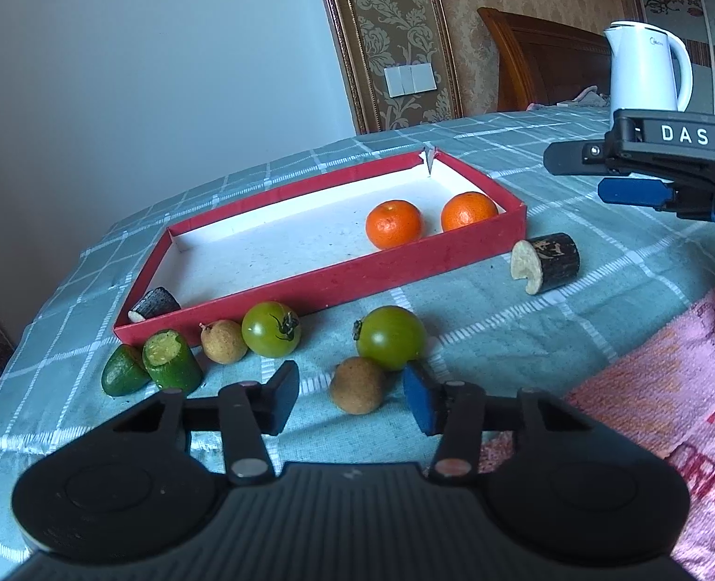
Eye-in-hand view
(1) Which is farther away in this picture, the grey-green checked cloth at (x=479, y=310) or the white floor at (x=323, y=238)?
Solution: white floor
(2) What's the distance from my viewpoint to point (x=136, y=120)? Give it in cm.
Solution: 65.4
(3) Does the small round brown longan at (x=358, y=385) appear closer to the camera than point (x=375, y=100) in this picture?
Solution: yes
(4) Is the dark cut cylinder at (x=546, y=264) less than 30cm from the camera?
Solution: yes
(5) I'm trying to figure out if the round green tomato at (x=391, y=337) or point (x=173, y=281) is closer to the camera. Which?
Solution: round green tomato at (x=391, y=337)
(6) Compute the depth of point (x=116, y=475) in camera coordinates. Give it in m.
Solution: 0.048
